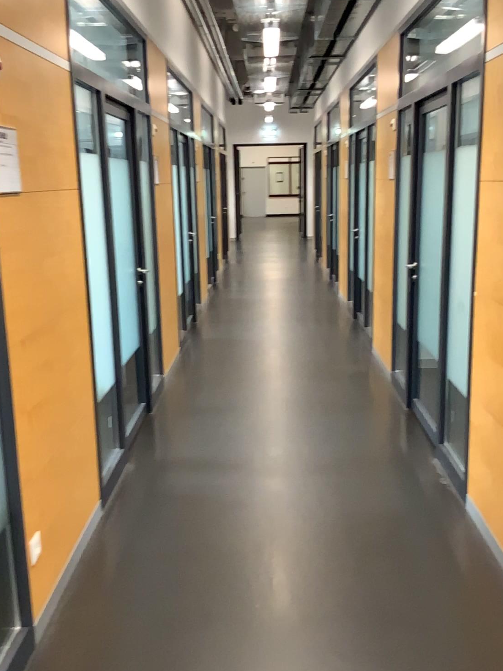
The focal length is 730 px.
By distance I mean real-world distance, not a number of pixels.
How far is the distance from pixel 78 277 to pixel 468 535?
6.89 feet

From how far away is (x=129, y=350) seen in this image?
14.0 feet

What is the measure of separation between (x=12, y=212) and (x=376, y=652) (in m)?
1.93

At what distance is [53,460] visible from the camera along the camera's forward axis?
2.91m

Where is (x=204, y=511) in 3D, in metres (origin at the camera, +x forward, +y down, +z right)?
(3.61, 0.87, -0.23)

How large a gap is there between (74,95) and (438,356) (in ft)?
9.30

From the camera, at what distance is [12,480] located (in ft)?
7.94

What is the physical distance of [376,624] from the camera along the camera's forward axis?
2666mm

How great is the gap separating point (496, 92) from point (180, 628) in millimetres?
2327

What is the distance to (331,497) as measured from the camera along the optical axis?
3.72 metres

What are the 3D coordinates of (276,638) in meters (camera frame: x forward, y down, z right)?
(2.61, 1.08, 0.09)

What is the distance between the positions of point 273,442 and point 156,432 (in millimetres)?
777

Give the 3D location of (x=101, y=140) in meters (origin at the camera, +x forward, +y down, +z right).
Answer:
(3.72, -0.99, -0.76)

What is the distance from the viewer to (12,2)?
245cm

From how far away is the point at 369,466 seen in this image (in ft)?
13.4

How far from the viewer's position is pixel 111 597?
289 cm

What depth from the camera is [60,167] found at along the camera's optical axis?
118 inches

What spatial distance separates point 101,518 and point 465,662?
5.96ft
